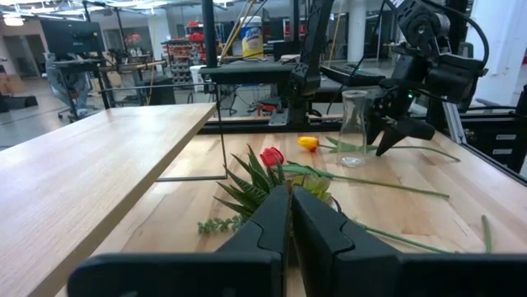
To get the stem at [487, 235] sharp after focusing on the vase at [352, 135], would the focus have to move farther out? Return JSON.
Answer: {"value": "no"}
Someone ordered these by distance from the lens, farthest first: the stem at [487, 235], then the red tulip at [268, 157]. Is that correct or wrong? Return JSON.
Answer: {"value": "wrong"}
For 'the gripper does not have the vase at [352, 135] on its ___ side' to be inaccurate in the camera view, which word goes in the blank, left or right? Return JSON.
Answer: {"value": "right"}
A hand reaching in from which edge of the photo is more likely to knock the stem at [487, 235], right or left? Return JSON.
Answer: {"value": "right"}
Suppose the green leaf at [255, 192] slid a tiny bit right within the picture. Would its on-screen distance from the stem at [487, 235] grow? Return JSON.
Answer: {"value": "no"}
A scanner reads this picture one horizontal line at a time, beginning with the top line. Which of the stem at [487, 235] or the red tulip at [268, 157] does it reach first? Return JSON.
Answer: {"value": "the red tulip"}
